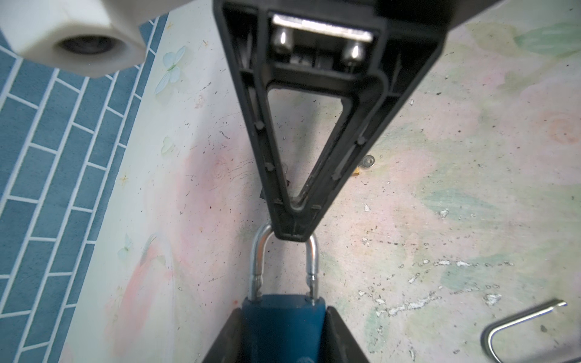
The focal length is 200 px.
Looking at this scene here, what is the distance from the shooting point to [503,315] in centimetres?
14.9

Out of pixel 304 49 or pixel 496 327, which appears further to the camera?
pixel 496 327

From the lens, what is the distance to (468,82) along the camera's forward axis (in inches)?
7.63

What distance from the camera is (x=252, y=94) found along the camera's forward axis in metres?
0.067

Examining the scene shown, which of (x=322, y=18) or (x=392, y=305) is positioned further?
(x=392, y=305)

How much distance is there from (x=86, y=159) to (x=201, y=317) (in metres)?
0.417

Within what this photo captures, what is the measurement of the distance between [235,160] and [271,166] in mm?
238

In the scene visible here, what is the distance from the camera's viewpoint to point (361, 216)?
20.8 cm

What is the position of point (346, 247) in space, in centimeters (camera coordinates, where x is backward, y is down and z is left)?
(-20.8, 4.7, -6.5)

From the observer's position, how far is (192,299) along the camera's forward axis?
281 millimetres

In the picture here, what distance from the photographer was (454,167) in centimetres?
18.3

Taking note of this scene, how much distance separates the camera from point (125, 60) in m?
0.084

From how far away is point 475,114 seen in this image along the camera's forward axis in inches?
7.30

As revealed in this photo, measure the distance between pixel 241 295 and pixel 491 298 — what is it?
23.2 cm

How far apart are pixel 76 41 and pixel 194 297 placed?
0.278 m

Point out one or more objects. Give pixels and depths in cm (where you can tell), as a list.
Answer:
- long open shackle (518, 317): 14.6 cm
- silver shackle (259, 251)
- blue padlock (283, 327): 8.2 cm

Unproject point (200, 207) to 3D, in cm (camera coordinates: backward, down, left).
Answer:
(-31.5, 1.4, 12.8)

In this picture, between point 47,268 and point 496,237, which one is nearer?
point 496,237
